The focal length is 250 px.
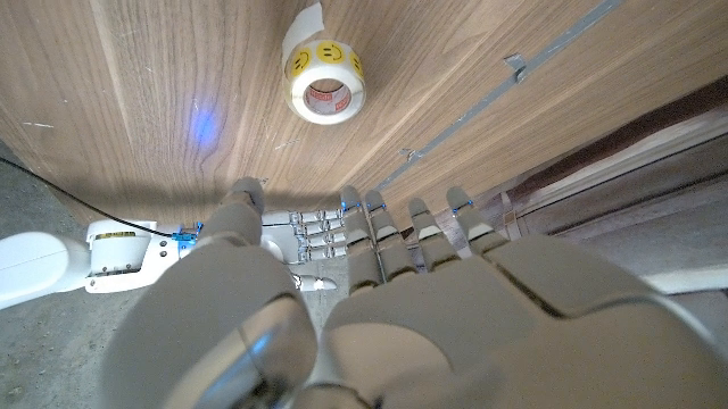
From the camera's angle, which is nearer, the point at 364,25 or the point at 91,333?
the point at 364,25

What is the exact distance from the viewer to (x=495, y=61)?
0.257 meters

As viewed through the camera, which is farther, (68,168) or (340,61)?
(68,168)

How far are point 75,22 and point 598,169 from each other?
632 millimetres

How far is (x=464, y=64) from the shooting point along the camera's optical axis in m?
0.255

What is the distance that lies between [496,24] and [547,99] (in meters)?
0.154

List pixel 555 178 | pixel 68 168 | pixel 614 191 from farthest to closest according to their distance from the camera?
pixel 555 178, pixel 614 191, pixel 68 168

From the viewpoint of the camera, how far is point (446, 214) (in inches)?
26.40

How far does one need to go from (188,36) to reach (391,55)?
168 millimetres

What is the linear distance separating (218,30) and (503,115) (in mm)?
332

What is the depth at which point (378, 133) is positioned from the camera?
1.105 ft

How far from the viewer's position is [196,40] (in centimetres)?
20.1

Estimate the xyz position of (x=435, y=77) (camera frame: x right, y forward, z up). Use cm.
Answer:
(8.0, 26.6, 12.9)

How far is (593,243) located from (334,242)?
412mm

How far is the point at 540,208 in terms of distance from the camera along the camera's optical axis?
474 millimetres

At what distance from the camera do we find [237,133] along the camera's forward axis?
0.991ft

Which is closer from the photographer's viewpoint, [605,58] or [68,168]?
[605,58]

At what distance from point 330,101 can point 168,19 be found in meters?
0.134

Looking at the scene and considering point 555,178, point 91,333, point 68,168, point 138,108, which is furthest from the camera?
point 91,333

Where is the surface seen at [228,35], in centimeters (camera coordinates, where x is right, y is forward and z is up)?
(-10.4, 20.1, 12.8)

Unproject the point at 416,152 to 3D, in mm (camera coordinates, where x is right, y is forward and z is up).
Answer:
(90, 392, 83)

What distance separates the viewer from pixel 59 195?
1.210 ft

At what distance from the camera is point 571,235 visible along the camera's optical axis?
0.425 metres
